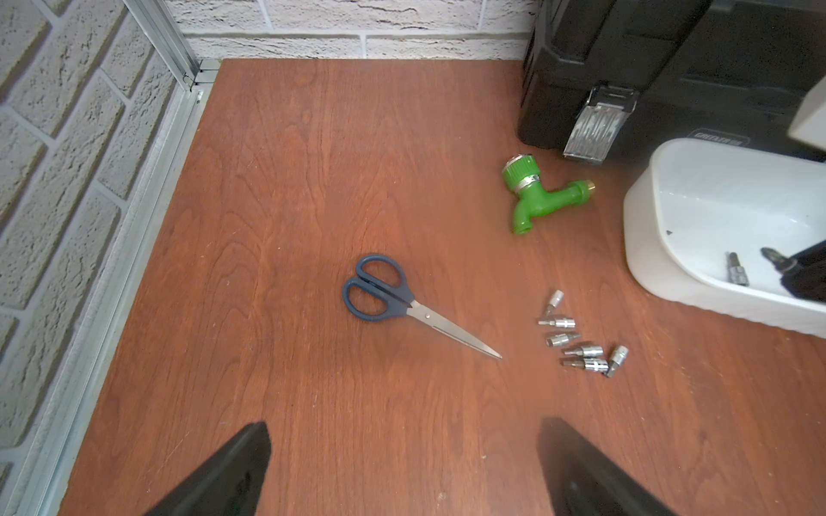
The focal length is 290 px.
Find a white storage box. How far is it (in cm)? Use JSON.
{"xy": [715, 199], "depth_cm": 34.9}
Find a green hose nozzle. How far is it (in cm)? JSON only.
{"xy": [537, 203], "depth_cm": 32.5}
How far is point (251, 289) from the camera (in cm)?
30.4
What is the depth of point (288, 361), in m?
0.28
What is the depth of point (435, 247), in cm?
32.5
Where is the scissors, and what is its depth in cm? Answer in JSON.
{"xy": [397, 296], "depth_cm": 29.5}
